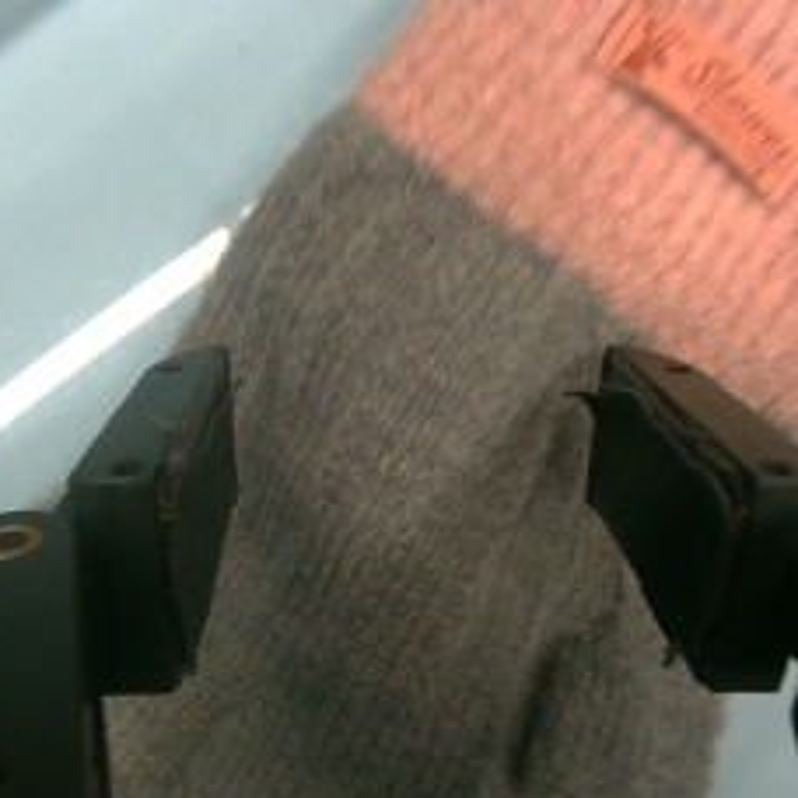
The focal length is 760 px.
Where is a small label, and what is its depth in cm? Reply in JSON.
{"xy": [656, 54], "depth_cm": 11.1}
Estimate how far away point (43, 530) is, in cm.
7.2
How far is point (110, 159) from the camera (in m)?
0.14
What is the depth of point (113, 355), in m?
0.13
